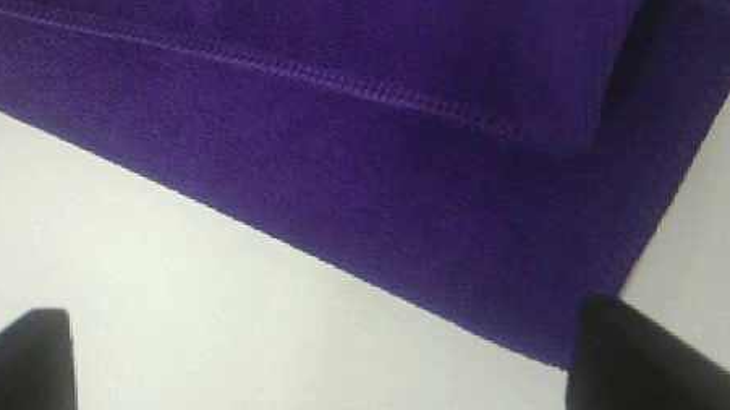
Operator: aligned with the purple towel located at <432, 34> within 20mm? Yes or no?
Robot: No
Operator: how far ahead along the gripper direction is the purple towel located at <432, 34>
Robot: Around 10.4cm
